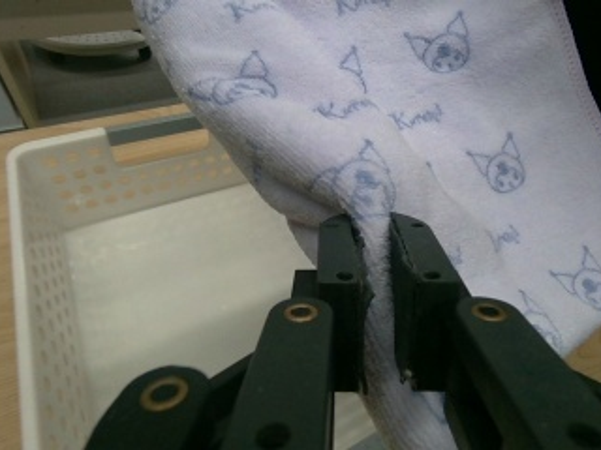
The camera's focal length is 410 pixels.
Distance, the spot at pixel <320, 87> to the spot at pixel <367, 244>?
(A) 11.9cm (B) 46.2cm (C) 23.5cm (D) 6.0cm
D

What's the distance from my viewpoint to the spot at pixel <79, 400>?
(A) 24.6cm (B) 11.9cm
A

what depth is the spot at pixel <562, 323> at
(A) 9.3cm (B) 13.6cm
B

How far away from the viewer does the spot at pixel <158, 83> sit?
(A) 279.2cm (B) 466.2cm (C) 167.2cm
C

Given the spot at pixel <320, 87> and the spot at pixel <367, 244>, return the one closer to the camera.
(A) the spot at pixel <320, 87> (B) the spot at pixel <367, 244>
B

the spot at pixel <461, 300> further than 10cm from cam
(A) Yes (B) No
B

